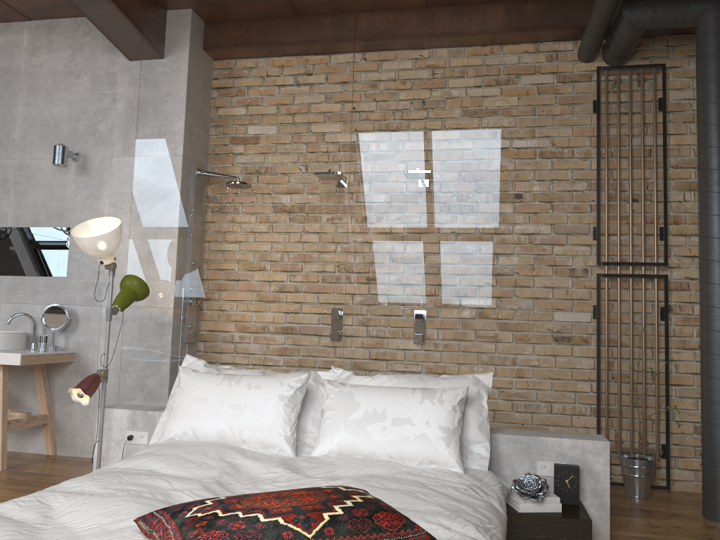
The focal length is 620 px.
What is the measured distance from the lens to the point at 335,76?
3.76 metres

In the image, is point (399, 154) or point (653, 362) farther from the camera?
point (653, 362)

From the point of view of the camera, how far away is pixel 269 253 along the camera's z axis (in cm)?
373

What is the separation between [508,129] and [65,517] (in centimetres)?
283

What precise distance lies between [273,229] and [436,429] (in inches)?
62.3

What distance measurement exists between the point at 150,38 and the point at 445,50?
191 centimetres

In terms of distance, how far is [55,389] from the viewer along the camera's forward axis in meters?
4.63

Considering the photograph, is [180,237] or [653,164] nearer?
[180,237]

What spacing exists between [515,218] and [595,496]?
149 centimetres

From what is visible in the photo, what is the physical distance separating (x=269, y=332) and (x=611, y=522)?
217 cm

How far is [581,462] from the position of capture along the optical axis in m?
3.09

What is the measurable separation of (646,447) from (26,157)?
5004 millimetres

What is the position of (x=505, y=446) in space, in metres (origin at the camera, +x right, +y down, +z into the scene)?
(0.74, 0.90, 3.17)

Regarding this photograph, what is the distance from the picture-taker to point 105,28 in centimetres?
436

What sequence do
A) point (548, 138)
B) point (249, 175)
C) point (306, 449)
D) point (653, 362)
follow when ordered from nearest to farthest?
point (306, 449) < point (548, 138) < point (249, 175) < point (653, 362)

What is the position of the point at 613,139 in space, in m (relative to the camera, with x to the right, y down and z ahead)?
(1.77, -0.91, 4.34)

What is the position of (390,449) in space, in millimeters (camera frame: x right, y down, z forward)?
(140, 819, 2844)

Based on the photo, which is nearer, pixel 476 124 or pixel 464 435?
pixel 464 435

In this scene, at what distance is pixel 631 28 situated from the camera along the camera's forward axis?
3906 millimetres

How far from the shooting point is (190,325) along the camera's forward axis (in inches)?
149

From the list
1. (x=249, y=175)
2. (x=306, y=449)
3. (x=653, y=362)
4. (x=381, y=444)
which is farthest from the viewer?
(x=653, y=362)

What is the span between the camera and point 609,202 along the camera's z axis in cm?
431

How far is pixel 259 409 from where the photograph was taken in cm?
303
